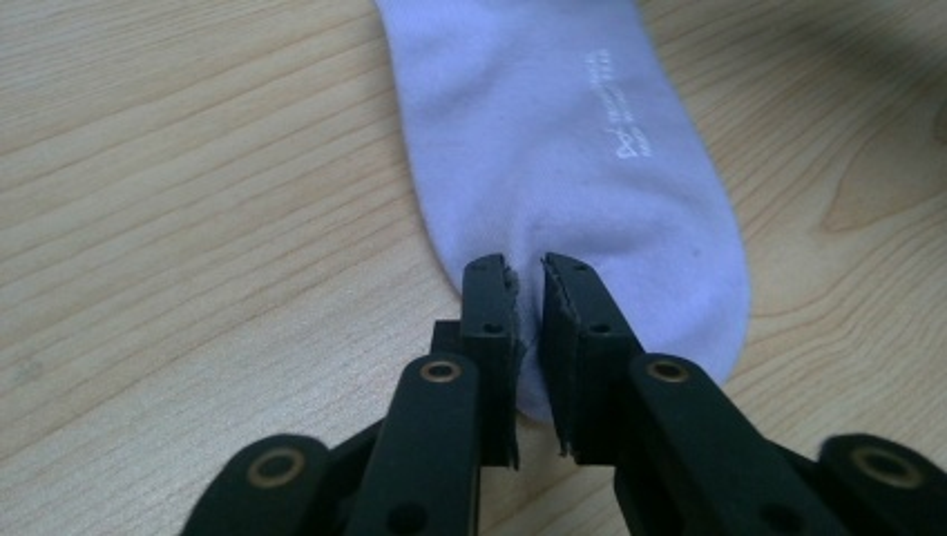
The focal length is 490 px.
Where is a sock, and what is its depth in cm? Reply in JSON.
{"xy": [563, 168], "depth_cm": 11.2}
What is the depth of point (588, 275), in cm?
8.9
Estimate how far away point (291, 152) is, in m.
0.132
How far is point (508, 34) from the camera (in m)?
0.137
